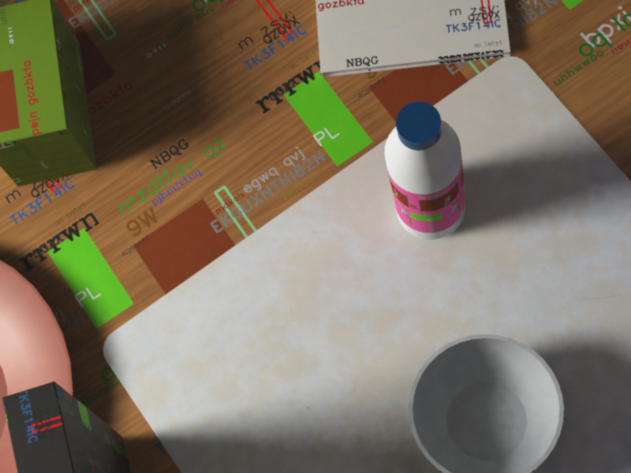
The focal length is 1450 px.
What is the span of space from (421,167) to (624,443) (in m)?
0.248

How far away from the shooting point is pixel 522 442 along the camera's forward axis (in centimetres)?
103.3

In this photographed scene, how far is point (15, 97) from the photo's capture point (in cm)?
109.3

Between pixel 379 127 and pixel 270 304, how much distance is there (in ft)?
0.544

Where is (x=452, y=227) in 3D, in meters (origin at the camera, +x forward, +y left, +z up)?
(1.089, -0.103, 0.007)

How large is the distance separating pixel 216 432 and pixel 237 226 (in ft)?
0.531

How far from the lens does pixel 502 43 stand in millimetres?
1137

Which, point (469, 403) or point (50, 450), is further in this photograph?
point (469, 403)

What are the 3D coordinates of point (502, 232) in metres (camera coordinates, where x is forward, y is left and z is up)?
(1.094, -0.141, 0.003)

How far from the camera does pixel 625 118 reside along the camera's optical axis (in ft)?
3.649

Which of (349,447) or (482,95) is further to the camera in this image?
(482,95)

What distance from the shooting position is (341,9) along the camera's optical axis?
3.823ft

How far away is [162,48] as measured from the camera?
1.184 meters

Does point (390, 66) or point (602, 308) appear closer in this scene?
point (602, 308)

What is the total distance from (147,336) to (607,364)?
34.3cm

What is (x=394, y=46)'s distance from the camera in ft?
3.767

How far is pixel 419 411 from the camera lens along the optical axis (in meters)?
1.028
